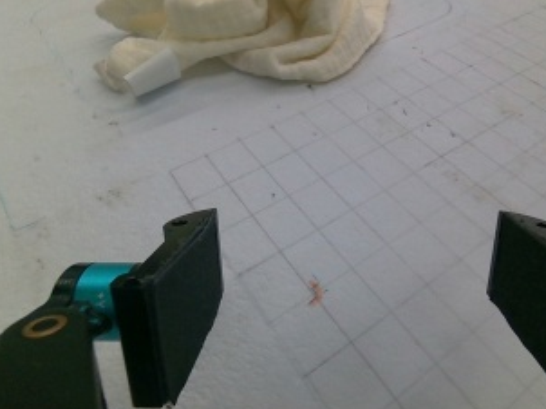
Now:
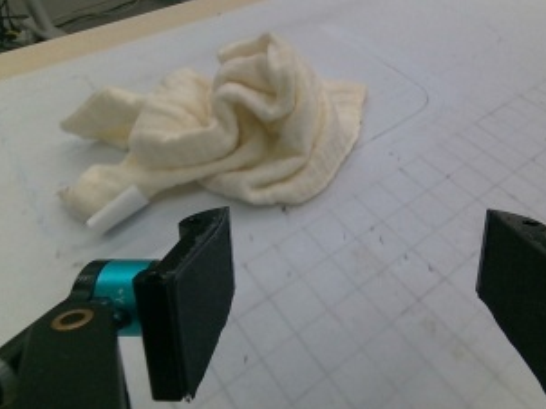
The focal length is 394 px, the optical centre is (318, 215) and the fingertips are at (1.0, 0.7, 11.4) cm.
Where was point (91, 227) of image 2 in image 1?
[126, 87]
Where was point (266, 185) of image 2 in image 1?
[294, 61]
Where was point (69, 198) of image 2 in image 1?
[105, 69]
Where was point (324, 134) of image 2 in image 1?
[350, 18]
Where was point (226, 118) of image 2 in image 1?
out of view
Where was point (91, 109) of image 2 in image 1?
out of view
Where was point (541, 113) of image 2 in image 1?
out of view
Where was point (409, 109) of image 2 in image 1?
[433, 14]
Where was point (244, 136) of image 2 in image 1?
[272, 19]
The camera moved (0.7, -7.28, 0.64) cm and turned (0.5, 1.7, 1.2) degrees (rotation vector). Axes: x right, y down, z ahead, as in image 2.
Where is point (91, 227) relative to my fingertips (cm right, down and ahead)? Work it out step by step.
Match in image 1: (126, 87)
Lens distortion: small
With the camera's turn undone = (126, 87) rotated by (-0.5, -1.7, -1.2) degrees = (109, 93)
Shift in y = 93 - 227 = -134 px
Pixels from centre = 93 - 215 = -122 px
Depth = (focal length * move down - pixels from centre * move ahead) / shift = (394 * (-7.28) - (-122) * 0.64) / (-134) = (-2868.32 - (-78.08)) / (-134) = -2790.24 / (-134) = 20.8 cm
Right of the camera = (x - centre x) * depth / focal length = (91 - 318) * 20.8 / 394 = -12.0 cm
Down from the camera = (y - centre y) * depth / focal length = (227 - 215) * 20.8 / 394 = 0.6 cm
Offset = (right, down, depth) - fingertips = (-12.0, 0.6, 20.8) - (1.0, 0.7, 11.4) = (-13.0, -0.1, 9.4) cm
If I closed now, would that point be between the fingertips? no
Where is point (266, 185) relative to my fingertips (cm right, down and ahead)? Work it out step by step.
Match in image 1: (294, 61)
Lens distortion: small
With the camera's turn undone = (294, 61) rotated by (-0.5, -1.7, -1.2) degrees = (279, 65)
Shift in y = 65 - 185 = -120 px
Pixels from centre = 65 - 215 = -150 px
Depth = (focal length * move down - pixels from centre * move ahead) / shift = (394 * (-7.28) - (-150) * 0.64) / (-120) = (-2868.32 - (-96)) / (-120) = -2772.32 / (-120) = 23.1 cm
Right of the camera = (x - centre x) * depth / focal length = (266 - 318) * 23.1 / 394 = -3.0 cm
Down from the camera = (y - centre y) * depth / focal length = (185 - 215) * 23.1 / 394 = -1.8 cm
Offset = (right, down, depth) - fingertips = (-3.0, -1.8, 23.1) - (1.0, 0.7, 11.4) = (-4.0, -2.5, 11.7) cm
If I closed now, would that point be between the fingertips? no
